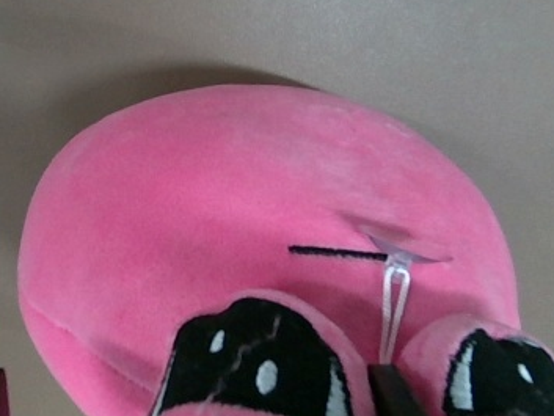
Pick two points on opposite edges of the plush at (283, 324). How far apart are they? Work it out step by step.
Actual size ≈ 13.9 cm
Endpoints: (86, 415), (498, 225)
Size in pixels = sqrt((498 - 86)^2 + (415 - 225)^2) = 454 px
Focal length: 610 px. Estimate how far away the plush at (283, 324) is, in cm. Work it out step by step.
Distance = focal length * actual size / size in pixels = 610 * 13.9 / 454 = 18.7 cm
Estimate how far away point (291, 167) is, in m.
0.179
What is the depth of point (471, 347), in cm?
13.7
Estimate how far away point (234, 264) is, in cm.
16.5
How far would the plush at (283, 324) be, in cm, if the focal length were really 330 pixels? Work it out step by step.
Distance = focal length * actual size / size in pixels = 330 * 13.9 / 454 = 10.1 cm
